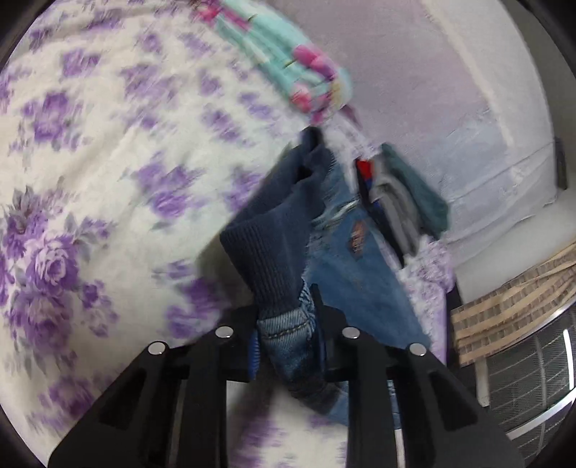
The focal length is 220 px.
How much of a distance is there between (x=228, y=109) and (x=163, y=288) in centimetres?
19.5

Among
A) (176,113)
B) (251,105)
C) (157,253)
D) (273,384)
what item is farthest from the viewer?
(251,105)

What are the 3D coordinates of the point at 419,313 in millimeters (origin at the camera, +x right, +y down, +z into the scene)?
(411, 235, 561)

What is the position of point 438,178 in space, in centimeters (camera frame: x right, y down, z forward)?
(60.3, -23.1, 70.5)

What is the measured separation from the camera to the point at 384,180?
0.406 m

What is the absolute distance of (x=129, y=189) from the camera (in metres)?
0.094

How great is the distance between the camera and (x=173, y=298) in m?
0.090

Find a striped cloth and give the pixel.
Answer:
[511,313]

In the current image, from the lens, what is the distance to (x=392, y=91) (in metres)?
0.596

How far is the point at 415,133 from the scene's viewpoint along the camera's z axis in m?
0.656

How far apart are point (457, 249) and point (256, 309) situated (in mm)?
1226

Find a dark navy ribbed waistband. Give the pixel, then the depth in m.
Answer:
(268, 248), 0.101 m

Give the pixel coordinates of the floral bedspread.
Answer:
[90,173]

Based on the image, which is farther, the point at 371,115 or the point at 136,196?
the point at 371,115

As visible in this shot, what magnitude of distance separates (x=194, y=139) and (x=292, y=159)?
0.275 feet

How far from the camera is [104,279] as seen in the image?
0.069 m

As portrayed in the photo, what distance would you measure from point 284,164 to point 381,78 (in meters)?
0.722

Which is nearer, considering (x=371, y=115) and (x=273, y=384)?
(x=273, y=384)

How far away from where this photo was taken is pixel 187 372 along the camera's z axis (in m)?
0.062

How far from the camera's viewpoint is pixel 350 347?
6.8 cm
